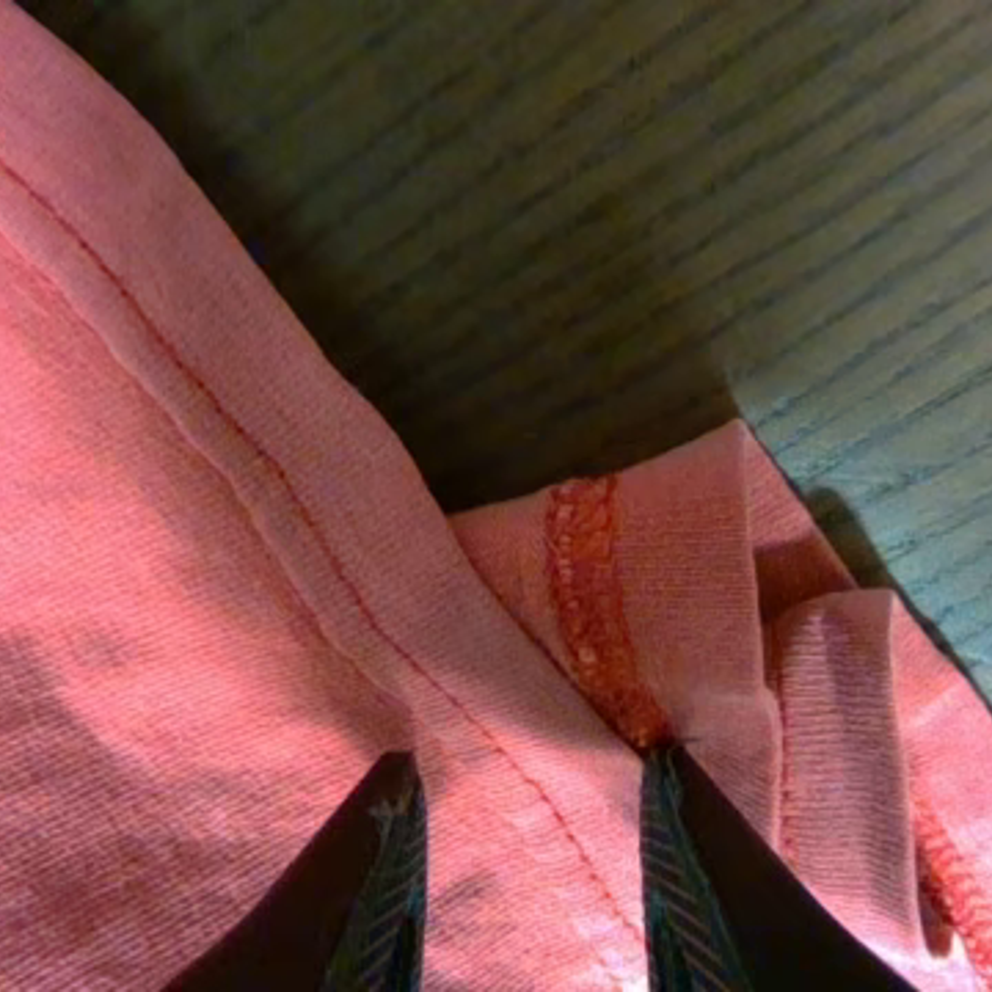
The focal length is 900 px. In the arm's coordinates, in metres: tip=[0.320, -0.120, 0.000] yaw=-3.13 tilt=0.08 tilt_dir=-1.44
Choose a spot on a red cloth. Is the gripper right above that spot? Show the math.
Red cloth: pixel (78, 593)
Spot straight below the gripper: (525, 784)
Gap right in the image ≈ -0.050 m
Gap up in the image ≈ 0.022 m
Image right, in the arm's axes = (cos(yaw), sin(yaw)) = (cos(-3.13), sin(-3.13)) = (-1.000, -0.012)
Image up, in the arm's axes = (-sin(yaw), cos(yaw)) = (0.012, -1.000)
Move = gap right × image right + gap up × image up = -0.050 × (-1.000, -0.012) + 0.022 × (0.012, -1.000) = (0.050, -0.021) m
New position = tip + move = (0.320, -0.120) + (0.050, -0.021) = (0.370, -0.141) m
Length of the move = √(0.050² + (-0.021)²) = 0.054 m
Lined up (within 0.02 m)? 0.054 ≥ 0.02, so no
